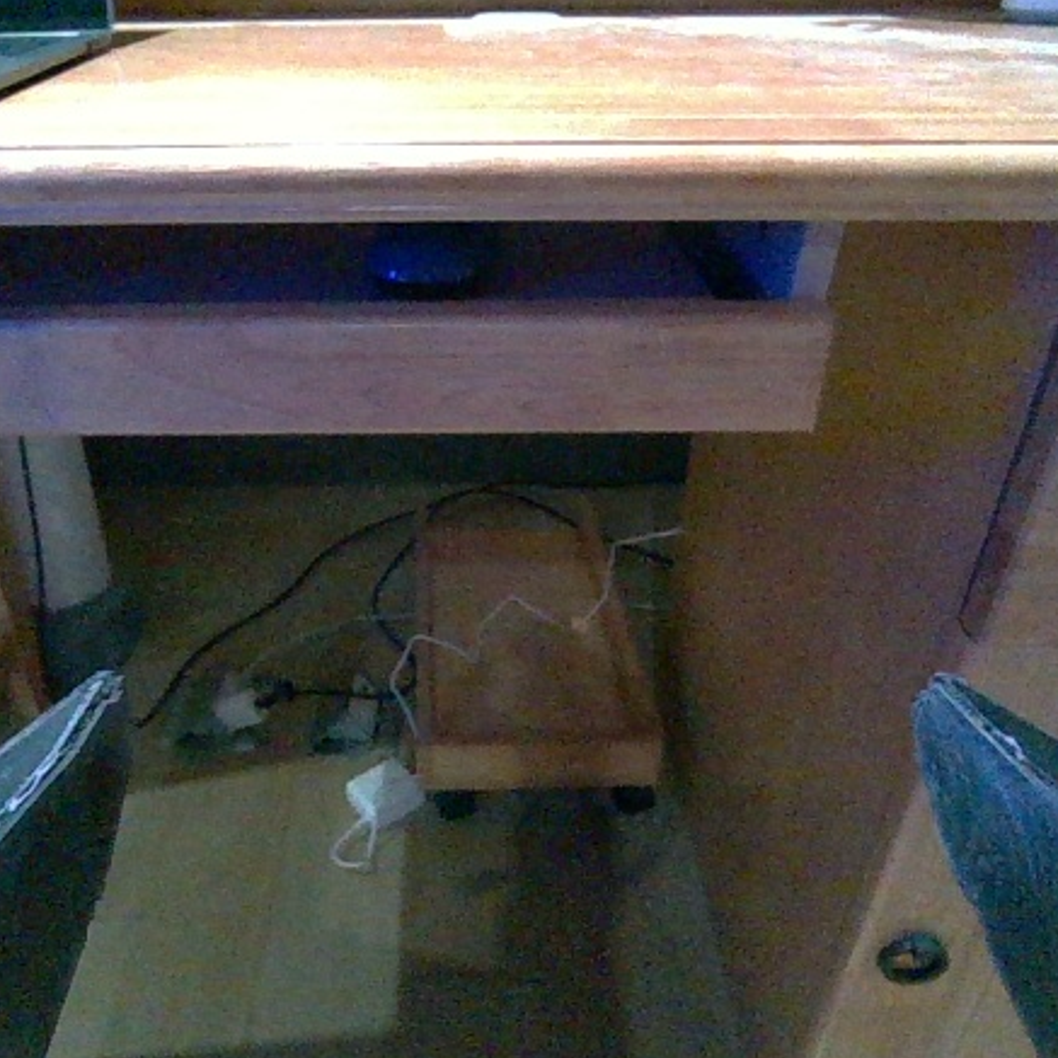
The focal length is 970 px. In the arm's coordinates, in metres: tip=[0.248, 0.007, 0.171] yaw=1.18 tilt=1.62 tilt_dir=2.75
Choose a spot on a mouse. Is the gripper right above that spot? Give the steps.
Mouse: pixel (424, 269)
Going straight down, the gripper lands at: (511, 743)
Offset right in the picture ≈ -0.015 m
Offset up in the picture ≈ 0.290 m
Picture right, in the arm's axes = (cos(yaw), sin(yaw)) = (cos(1.18), sin(1.18)) = (0.381, 0.925)
Picture up, in the arm's axes = (-sin(yaw), cos(yaw)) = (-0.925, 0.381)
Move = offset right * picture right + offset up * picture up = -0.015 * (0.381, 0.925) + 0.290 * (-0.925, 0.381) = (-0.274, 0.097) m
Goal = tip + move = (0.248, 0.007) + (-0.274, 0.097) = (-0.026, 0.104) m
Length of the move = sqrt((-0.274)^2 + 0.097^2) = 0.291 m
Lined up (within 0.02 m)? 0.291 >= 0.02, so no
